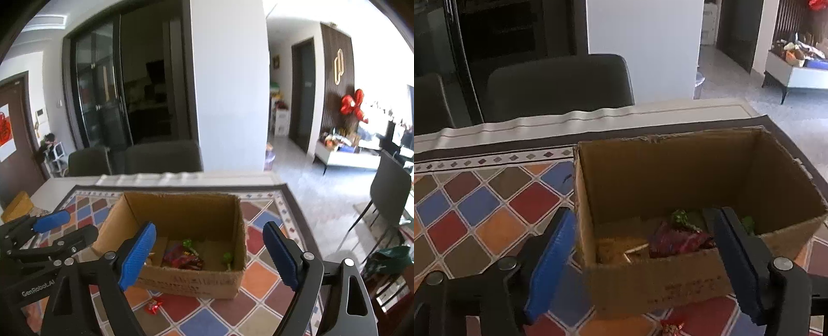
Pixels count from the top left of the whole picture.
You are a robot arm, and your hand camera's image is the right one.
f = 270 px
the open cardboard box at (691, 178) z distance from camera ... 33.6 centimeters
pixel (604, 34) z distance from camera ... 119.4 centimeters
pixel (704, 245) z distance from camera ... 31.7 centimeters
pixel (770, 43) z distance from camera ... 205.6 centimeters
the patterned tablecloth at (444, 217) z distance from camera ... 39.1 centimeters
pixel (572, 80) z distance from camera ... 62.1 centimeters
